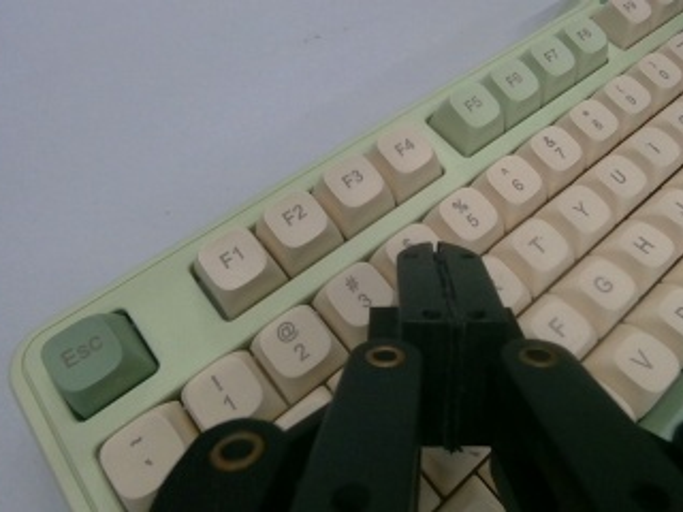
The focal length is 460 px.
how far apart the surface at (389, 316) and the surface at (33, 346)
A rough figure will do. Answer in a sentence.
The straight-line distance between the surface at (389, 316) and the surface at (33, 346) is 9cm.
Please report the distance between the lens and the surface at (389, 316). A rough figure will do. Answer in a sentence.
Looking through the camera, the surface at (389, 316) is about 9cm away.
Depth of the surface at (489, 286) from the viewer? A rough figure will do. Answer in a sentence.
The surface at (489, 286) sits 8cm from the camera.
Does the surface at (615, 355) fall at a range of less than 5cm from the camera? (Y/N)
N
